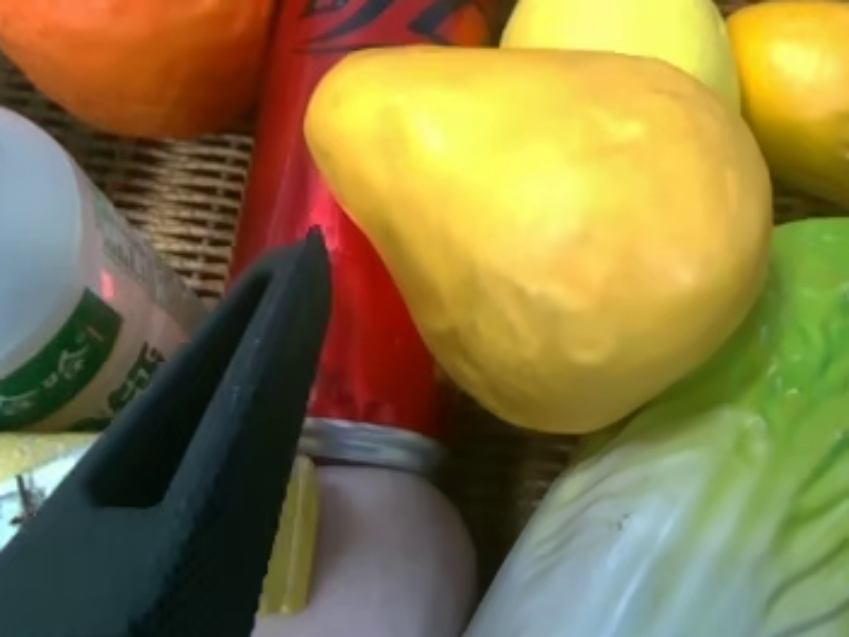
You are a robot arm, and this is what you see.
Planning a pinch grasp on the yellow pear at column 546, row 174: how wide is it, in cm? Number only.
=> 6.7
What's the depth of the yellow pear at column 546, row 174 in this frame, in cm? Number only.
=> 12.7
